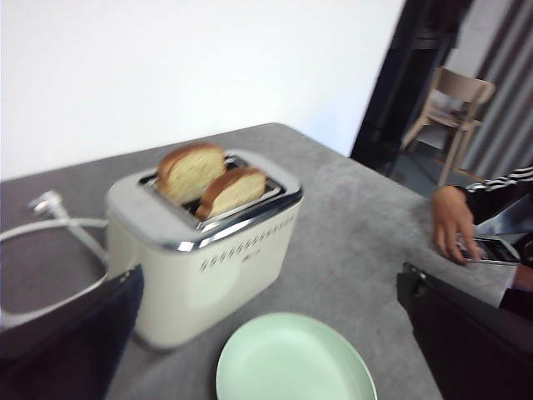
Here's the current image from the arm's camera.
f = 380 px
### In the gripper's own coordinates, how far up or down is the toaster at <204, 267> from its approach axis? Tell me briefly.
Move the gripper 15 cm down.

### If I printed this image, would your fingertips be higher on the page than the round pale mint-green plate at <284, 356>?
Yes.

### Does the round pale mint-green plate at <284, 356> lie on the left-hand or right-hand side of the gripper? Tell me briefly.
The answer is right.

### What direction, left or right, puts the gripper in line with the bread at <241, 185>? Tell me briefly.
I'm going with left.

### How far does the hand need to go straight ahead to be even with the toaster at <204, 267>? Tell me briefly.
25 cm in the pointing direction.

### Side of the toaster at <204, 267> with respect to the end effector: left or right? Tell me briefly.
Should be left.

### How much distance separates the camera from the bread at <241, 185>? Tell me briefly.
Looks like 45 cm.

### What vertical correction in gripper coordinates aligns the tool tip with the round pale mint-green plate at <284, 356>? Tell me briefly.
The gripper should go 30 cm down.

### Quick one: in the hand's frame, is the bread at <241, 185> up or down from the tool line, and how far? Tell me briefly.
It's 7 cm down in the gripper's frame.

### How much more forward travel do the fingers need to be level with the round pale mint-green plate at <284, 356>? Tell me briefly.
I'd say 28 cm.

